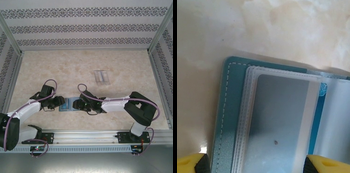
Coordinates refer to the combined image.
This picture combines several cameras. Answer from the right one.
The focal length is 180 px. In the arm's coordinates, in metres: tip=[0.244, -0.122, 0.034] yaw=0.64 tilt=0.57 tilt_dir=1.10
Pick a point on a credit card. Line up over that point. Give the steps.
Credit card: pixel (281, 131)
Going straight down, the gripper lands at: (245, 151)
Offset right in the image ≈ 0.025 m
Offset up in the image ≈ 0.008 m
Image right, in the arm's axes = (cos(yaw), sin(yaw)) = (cos(0.64), sin(0.64)) = (0.802, 0.597)
Image up, in the arm's axes = (-sin(yaw), cos(yaw)) = (-0.597, 0.802)
Move = offset right · image right + offset up · image up = 0.025 · (0.802, 0.597) + 0.008 · (-0.597, 0.802) = (0.015, 0.021) m
Target = tip + move = (0.244, -0.122) + (0.015, 0.021) = (0.259, -0.101) m
Distance to move = √(0.015² + 0.021²) = 0.026 m
Already lined up (within 0.02 m)? 0.026 ≥ 0.02, so no
